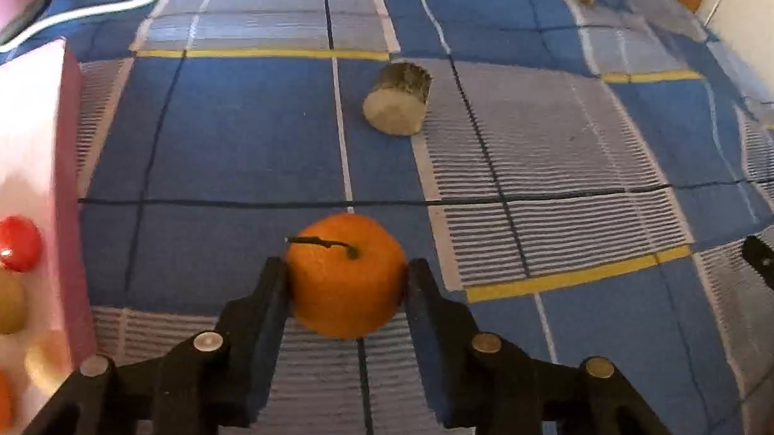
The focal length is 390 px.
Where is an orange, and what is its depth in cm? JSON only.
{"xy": [346, 274], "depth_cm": 11.2}
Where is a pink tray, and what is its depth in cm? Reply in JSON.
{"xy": [65, 131], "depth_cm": 15.5}
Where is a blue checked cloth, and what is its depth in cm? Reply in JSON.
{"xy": [537, 169], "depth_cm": 19.4}
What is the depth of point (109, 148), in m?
0.175
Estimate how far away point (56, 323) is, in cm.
11.5
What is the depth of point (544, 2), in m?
0.276
